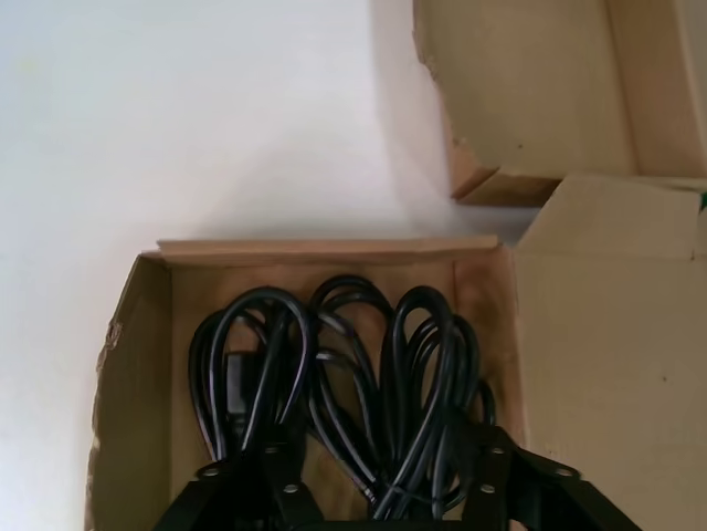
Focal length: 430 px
- How far away from the viewer does the spot at pixel <357, 388> sit? (Unit: cm)
= 23.3
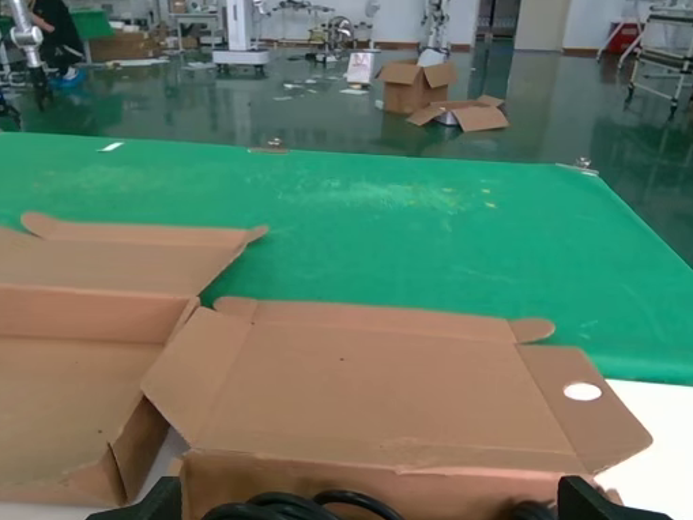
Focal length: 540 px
- How far away from the viewer does the spot at pixel <558, 94> sit? (Unit: cm)
= 452.0
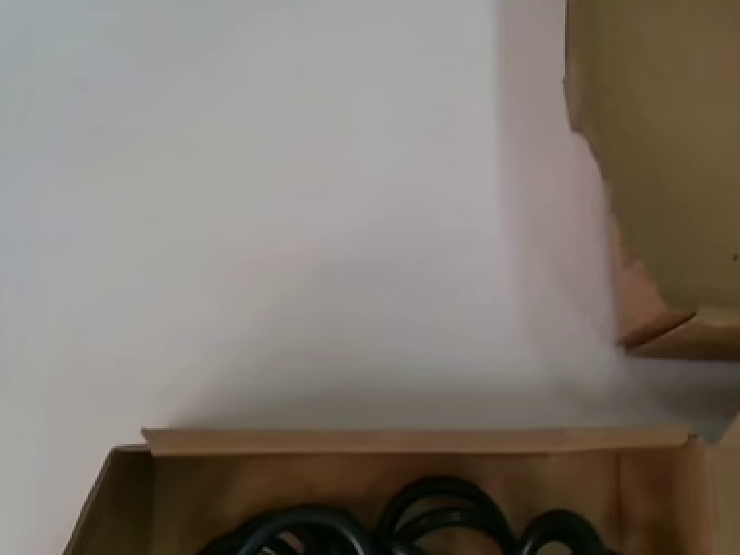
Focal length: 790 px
- How far away from the viewer does the spot at pixel <208, 212> sit? (Unit: cm)
= 30.8
